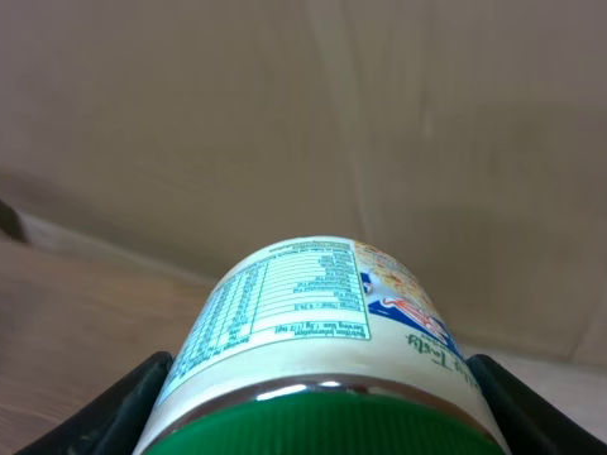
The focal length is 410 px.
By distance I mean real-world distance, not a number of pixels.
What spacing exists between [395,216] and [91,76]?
0.709 ft

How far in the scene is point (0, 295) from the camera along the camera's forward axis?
0.529 meters

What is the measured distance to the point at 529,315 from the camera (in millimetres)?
269

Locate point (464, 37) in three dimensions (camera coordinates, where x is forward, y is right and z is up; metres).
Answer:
(0.145, 0.059, 0.070)

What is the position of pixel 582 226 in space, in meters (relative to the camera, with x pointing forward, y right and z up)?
(0.191, 0.137, 0.000)

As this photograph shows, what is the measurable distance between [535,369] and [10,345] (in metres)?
0.526

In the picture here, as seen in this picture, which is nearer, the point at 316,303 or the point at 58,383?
the point at 316,303

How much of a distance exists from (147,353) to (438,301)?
0.934 feet

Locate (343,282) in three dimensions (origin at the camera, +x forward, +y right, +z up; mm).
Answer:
(86, 9, -12)

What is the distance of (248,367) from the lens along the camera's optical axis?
0.069 m

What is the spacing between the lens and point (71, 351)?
44.0 cm

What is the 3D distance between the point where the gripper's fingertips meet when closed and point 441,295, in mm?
223

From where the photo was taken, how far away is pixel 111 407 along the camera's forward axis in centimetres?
6.8

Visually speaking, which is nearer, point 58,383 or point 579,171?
point 579,171

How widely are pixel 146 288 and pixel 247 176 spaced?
0.827 ft

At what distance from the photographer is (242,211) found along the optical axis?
12.81 inches

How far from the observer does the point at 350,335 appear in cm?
7.1

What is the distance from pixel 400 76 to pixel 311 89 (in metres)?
0.045

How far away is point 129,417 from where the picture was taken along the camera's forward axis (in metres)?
0.070

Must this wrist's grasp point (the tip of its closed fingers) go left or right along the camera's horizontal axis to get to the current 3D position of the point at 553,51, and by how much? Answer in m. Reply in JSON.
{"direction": "right", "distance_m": 0.081}

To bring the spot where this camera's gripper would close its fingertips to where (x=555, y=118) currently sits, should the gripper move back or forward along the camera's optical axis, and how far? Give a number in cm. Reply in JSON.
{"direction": "forward", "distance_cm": 5.9}

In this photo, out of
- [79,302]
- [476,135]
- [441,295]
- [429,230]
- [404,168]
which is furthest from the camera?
[79,302]

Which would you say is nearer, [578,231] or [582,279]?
[578,231]

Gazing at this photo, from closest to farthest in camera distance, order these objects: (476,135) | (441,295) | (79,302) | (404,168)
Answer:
1. (476,135)
2. (404,168)
3. (441,295)
4. (79,302)

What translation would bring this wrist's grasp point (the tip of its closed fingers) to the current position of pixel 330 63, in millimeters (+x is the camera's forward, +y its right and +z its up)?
(85, 6, 106)

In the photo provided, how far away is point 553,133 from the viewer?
0.159 meters

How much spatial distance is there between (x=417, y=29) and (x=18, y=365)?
503mm
